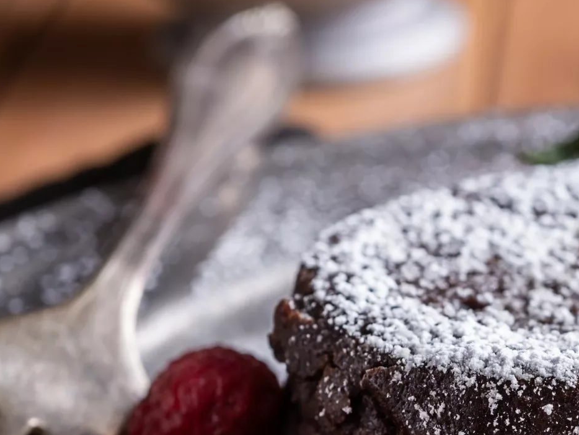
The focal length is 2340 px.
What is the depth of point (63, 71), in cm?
42.2
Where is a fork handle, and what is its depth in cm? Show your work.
Location: (199, 147)
Edge pixels: (103, 328), (279, 4)
Size in the image = √((279 - 103)² + (328 - 4)²) = 369 px
Actual size ≈ 5.2 cm
Depth = focal length × actual size / size in the image = 2340 × 5.2 / 369 = 33.0 cm
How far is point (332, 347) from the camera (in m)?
0.26
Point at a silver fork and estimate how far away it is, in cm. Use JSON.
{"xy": [96, 325], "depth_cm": 28.7}
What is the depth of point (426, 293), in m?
0.27
